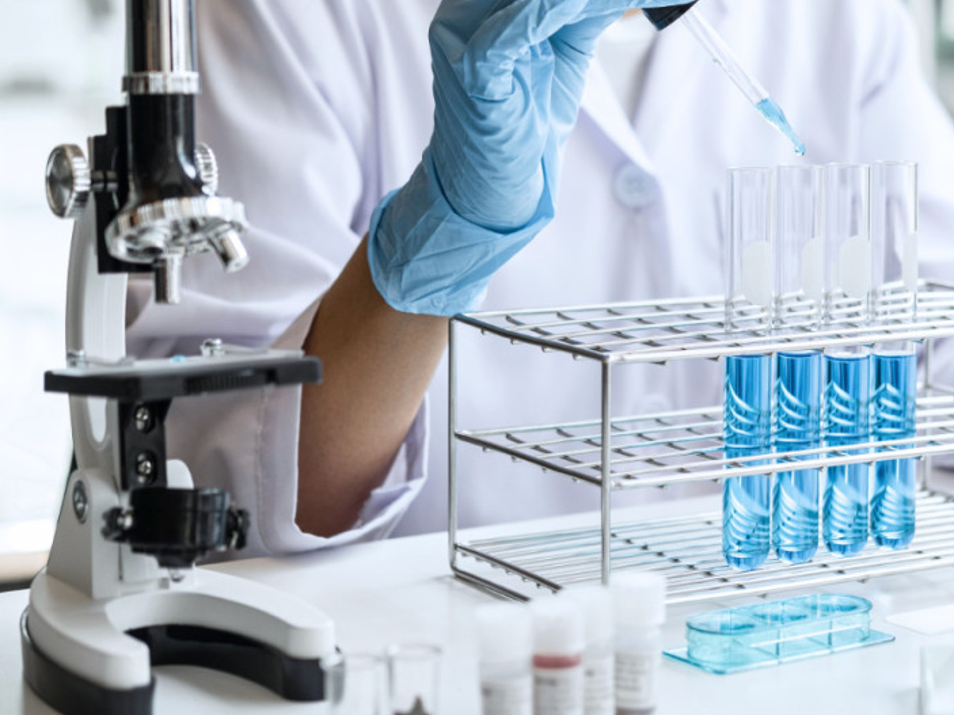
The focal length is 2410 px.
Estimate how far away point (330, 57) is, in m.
1.141
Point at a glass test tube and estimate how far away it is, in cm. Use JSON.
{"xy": [749, 368], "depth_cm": 92.2}
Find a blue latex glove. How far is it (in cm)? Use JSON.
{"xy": [508, 105], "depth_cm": 92.2}
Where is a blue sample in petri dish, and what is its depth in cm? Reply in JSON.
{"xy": [778, 632], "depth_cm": 89.1}
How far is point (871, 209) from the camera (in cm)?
95.4
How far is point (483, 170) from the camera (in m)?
0.932
